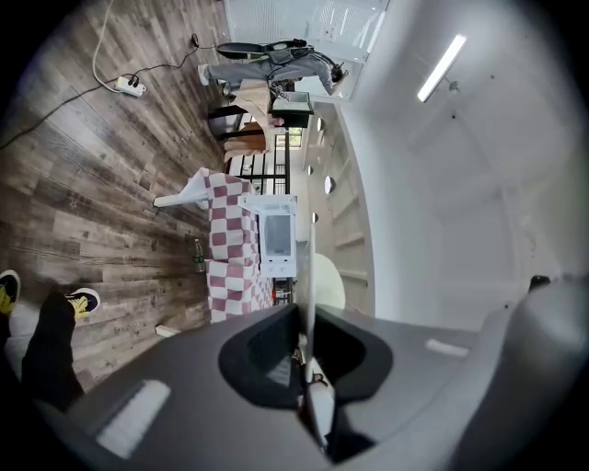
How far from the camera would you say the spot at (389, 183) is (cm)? 214.3 centimeters.
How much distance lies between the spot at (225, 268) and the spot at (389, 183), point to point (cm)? 275.6 centimeters.
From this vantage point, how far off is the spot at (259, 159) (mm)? 2369 millimeters.
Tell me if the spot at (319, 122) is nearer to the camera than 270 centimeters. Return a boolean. False
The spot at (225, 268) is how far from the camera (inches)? 25.6 inches.
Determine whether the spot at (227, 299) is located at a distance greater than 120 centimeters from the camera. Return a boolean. False
